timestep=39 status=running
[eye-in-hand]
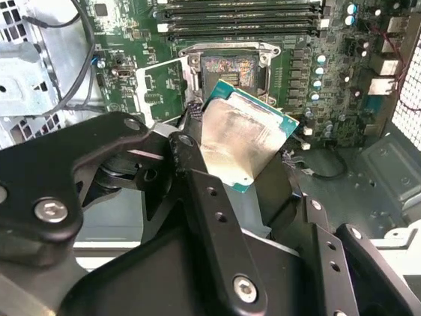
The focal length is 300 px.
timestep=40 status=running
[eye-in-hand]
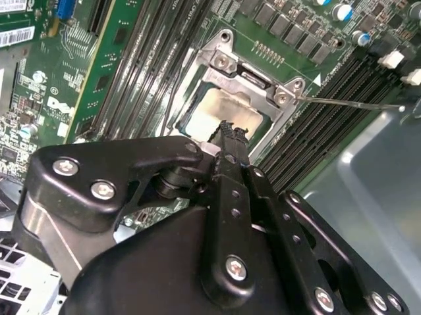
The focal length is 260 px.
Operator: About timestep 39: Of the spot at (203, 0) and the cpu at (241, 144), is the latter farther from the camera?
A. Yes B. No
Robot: B
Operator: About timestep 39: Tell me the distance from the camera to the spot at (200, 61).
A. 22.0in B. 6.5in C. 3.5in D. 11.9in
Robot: D
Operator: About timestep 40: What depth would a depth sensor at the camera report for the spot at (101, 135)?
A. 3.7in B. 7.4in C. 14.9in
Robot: B
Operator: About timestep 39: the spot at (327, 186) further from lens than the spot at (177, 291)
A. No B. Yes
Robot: B
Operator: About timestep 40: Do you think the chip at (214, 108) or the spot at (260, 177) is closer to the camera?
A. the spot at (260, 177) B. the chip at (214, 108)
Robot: A
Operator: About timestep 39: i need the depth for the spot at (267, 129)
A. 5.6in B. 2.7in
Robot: A
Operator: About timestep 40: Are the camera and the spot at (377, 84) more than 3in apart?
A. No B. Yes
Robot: B
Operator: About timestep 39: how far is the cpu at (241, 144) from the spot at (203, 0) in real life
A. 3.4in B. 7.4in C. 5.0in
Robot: B
